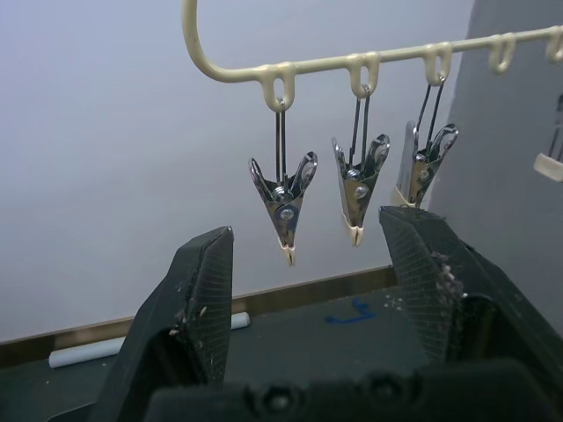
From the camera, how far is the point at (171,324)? Somewhere near 2.5 in.
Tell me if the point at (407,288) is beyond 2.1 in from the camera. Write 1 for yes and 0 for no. 1
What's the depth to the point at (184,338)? It's 2.5 in away.
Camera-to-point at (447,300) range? 2.6 in, roughly.
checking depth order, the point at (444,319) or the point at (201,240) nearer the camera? The point at (444,319) sits closer.
